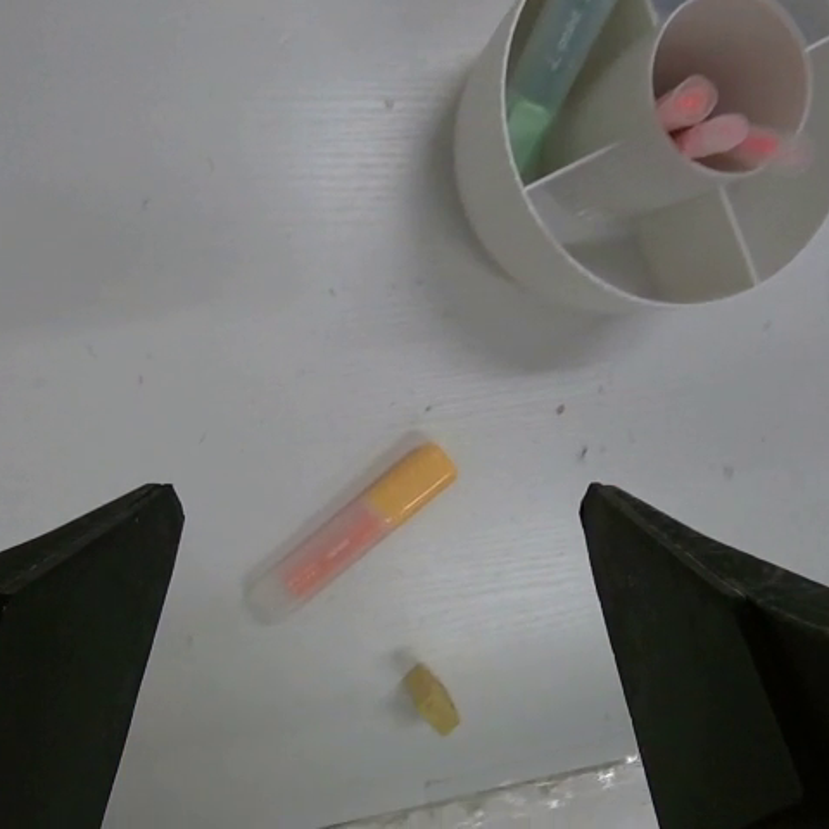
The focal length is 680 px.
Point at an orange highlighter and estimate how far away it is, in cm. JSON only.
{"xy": [423, 474], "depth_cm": 32.7}
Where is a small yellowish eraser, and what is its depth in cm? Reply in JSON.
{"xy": [430, 698], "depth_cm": 32.5}
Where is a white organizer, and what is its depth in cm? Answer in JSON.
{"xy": [707, 249], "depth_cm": 27.6}
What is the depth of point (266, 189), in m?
0.31
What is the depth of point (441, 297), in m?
0.33
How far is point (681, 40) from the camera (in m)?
0.23
